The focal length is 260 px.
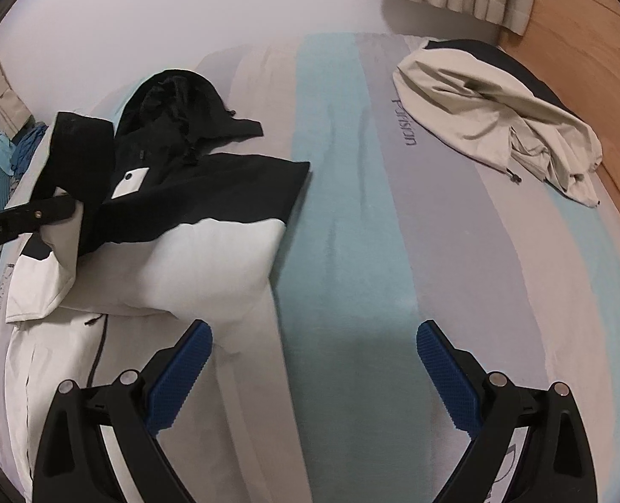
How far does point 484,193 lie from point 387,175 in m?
0.148

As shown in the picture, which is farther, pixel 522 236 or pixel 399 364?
pixel 522 236

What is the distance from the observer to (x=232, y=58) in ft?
1.789

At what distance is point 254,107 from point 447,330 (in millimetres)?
482

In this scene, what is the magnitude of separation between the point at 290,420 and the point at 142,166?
1.507 ft

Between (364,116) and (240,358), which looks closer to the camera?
(240,358)

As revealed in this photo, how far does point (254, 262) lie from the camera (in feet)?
0.799

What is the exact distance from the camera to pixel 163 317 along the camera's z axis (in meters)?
0.245

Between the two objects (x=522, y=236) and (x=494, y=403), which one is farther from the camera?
(x=522, y=236)

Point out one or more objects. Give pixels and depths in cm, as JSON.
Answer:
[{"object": "beige garment", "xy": [497, 116], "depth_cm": 33.4}]

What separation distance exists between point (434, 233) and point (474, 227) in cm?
6.1

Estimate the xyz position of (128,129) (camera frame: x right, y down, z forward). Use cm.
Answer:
(-40.8, -27.3, 43.5)

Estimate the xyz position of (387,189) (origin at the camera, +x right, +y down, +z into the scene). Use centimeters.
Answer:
(10.0, -8.1, 32.4)

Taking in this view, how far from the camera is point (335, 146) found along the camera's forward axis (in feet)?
1.225

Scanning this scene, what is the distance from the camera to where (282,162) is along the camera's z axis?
0.331 metres

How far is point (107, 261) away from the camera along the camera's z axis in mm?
272

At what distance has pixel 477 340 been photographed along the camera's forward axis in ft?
0.689

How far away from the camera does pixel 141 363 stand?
0.714 ft
